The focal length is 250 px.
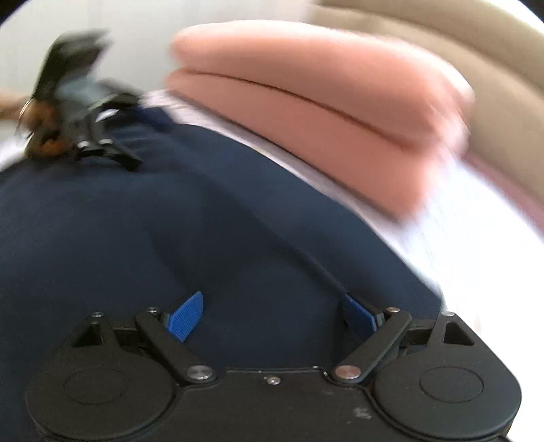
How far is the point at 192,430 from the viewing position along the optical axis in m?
0.036

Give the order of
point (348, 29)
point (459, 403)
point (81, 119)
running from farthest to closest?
point (348, 29)
point (81, 119)
point (459, 403)

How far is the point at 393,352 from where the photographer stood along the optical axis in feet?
0.217

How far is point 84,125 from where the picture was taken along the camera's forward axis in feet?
0.561

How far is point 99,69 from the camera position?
2.364 ft

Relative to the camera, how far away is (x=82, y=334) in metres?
0.062

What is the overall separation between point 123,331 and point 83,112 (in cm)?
22.1

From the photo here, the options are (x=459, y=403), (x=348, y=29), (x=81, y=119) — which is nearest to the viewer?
(x=459, y=403)

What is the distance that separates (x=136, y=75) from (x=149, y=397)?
129.0 centimetres

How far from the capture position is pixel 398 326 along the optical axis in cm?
7.5

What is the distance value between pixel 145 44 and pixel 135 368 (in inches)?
50.72

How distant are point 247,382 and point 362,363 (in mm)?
30

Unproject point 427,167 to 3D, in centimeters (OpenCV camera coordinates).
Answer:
(17.0, -7.6, 23.8)

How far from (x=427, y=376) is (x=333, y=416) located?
0.085 feet

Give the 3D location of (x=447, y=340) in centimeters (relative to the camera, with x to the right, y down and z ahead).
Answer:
(6.3, 3.8, 7.0)

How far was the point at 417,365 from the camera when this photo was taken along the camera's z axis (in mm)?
51

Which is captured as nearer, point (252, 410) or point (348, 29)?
point (252, 410)

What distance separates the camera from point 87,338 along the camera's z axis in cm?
6.4

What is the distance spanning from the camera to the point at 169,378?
4.9 cm

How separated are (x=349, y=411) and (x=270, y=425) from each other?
16 mm

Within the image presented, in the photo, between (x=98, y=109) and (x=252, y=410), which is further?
(x=98, y=109)

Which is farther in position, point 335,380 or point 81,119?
point 81,119

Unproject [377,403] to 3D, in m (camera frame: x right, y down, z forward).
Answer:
(0.022, 0.036, 0.042)
